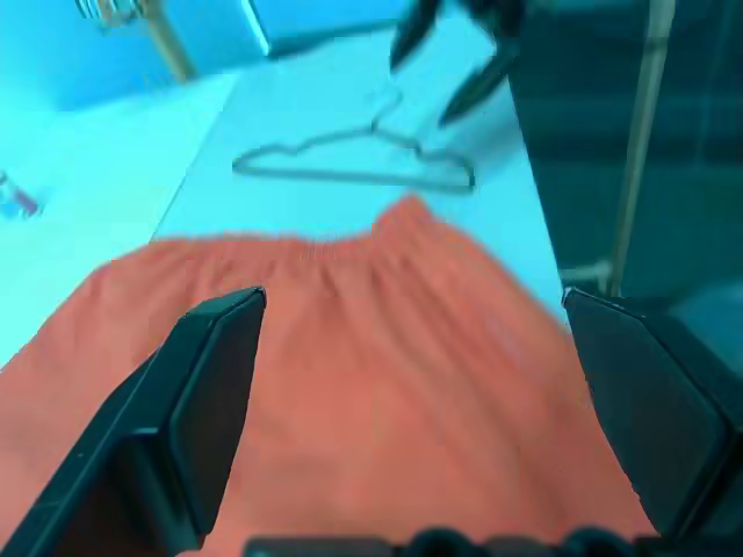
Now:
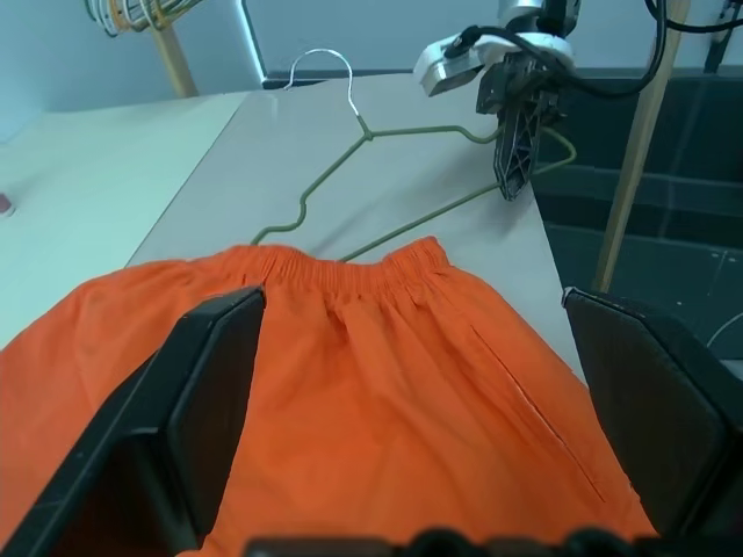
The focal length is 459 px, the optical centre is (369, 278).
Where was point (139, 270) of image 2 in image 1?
[150, 258]
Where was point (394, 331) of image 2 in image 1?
[384, 293]
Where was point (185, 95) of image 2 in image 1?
[183, 79]
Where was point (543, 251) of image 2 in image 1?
[533, 201]
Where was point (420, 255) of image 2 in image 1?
[408, 218]
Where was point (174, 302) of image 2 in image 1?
[183, 284]
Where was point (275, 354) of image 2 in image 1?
[277, 325]
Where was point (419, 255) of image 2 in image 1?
[407, 218]
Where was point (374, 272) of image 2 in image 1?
[365, 238]
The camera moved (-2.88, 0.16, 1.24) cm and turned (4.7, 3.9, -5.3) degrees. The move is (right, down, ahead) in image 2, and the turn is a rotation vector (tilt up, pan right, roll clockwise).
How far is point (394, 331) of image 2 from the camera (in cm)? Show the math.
In image 1: (384, 293)
Lens distortion: small
With the camera's turn undone = (384, 293) rotated by (-4.7, -3.9, 5.3) degrees = (350, 331)
Parallax in x = 350 - 394 = -44 px
Pixels from centre = 350 - 369 = -19 px
Depth = (focal length * move right - pixels from centre * move ahead) / parallax = (459 * (-2.88) - (-19) * 1.24) / (-44) = (-1321.92 - (-23.56)) / (-44) = -1298.36 / (-44) = 29.5 cm
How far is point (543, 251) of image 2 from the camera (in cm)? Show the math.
In image 1: (533, 201)
Lens distortion: small
With the camera's turn undone = (533, 201) rotated by (-4.7, -3.9, 5.3) degrees = (502, 254)
Parallax in x = 502 - 543 = -41 px
Pixels from centre = 502 - 369 = 133 px
Depth = (focal length * move right - pixels from centre * move ahead) / parallax = (459 * (-2.88) - 133 * 1.24) / (-41) = (-1321.92 - 164.92) / (-41) = -1486.84 / (-41) = 36.3 cm
